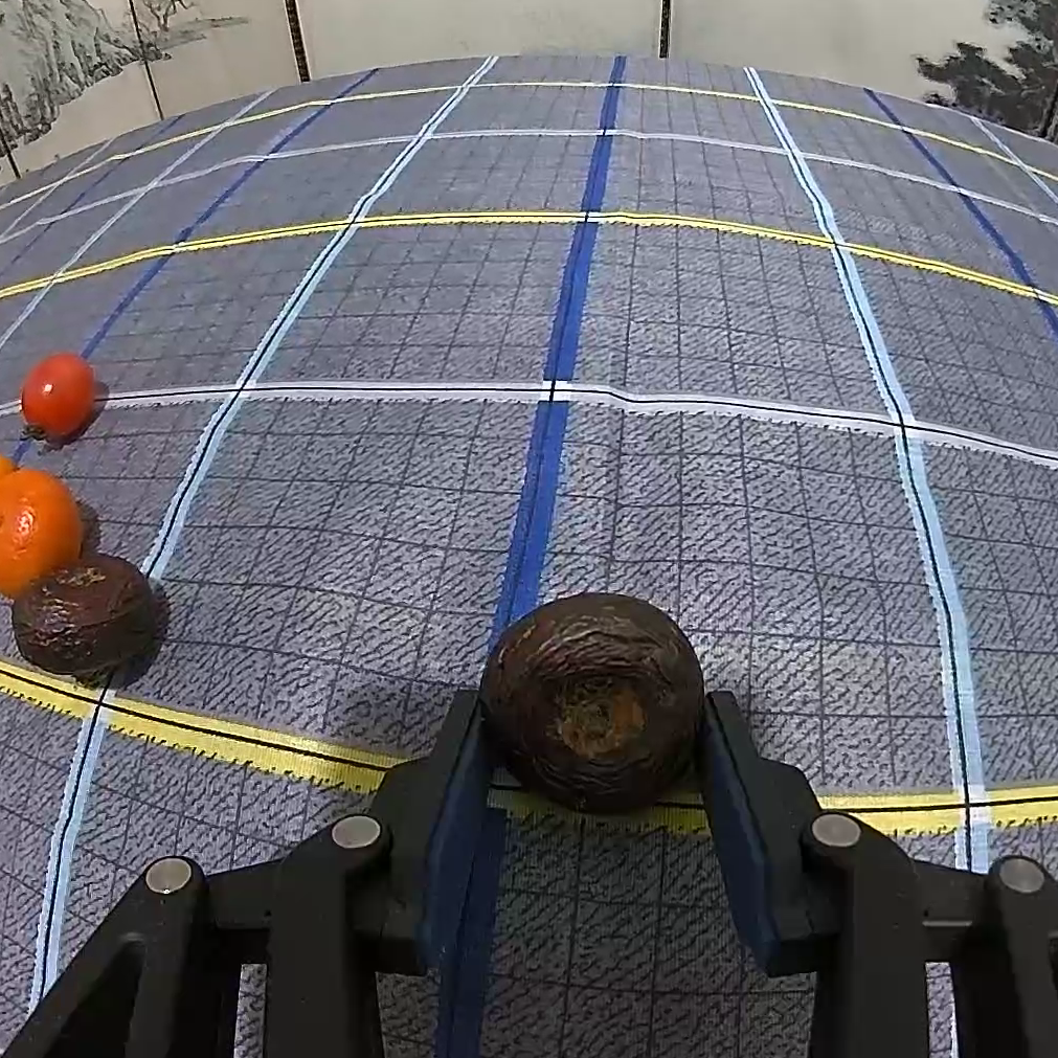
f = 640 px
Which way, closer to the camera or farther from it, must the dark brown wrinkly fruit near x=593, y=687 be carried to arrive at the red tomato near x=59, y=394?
farther
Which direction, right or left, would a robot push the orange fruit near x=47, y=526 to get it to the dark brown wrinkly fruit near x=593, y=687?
right
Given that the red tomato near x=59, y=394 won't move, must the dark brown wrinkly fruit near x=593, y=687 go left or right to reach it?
left
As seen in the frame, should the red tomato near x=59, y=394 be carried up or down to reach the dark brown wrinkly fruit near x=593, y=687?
down
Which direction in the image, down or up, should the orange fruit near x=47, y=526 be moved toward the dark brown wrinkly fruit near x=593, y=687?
down
